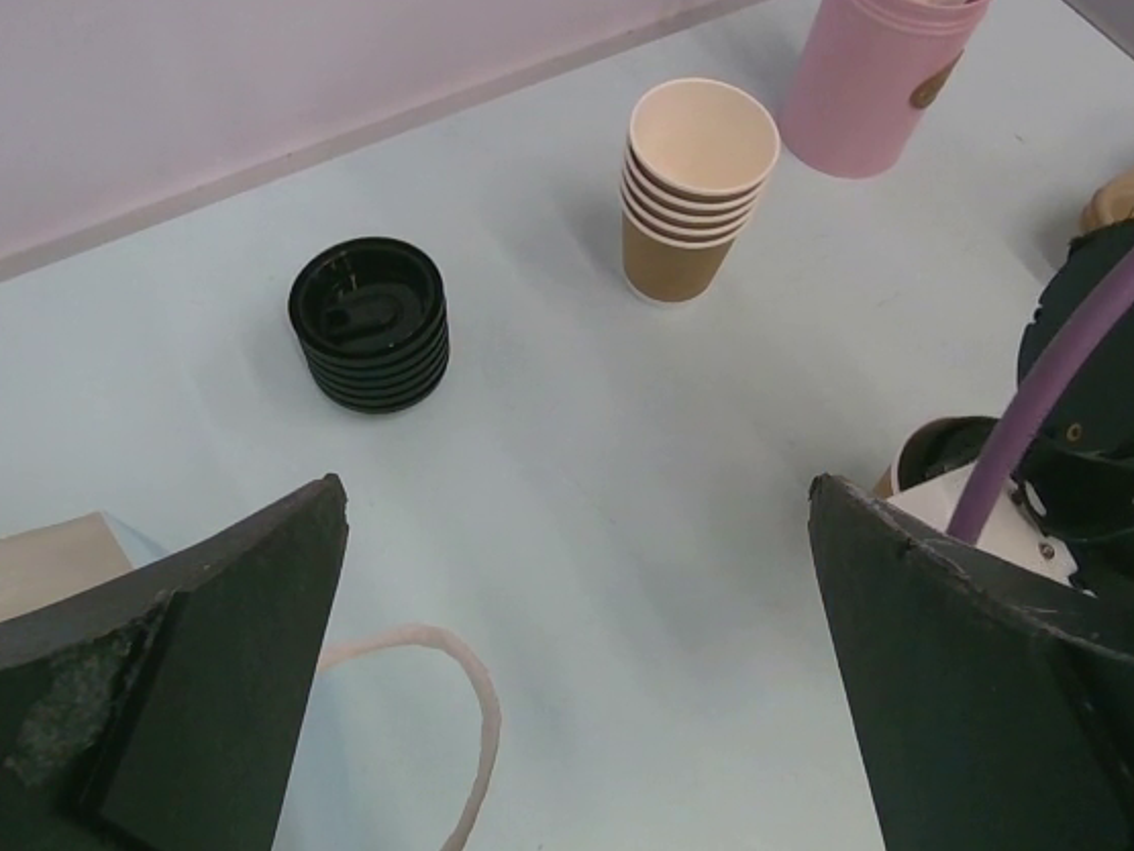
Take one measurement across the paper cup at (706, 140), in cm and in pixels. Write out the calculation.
Physical size: about 8.9 cm
Edges: (629, 140), (780, 140)
Apparent size = 780 - 629 = 151 px
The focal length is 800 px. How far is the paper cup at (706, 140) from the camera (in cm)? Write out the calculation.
Depth = focal length * physical size / apparent size = 800 * 8.9 / 151 = 47.2 cm
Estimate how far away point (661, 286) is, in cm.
54.0
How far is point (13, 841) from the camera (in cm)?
6.6
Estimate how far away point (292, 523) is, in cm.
12.3
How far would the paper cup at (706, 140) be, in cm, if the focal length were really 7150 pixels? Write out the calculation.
Depth = focal length * physical size / apparent size = 7150 * 8.9 / 151 = 421.4 cm
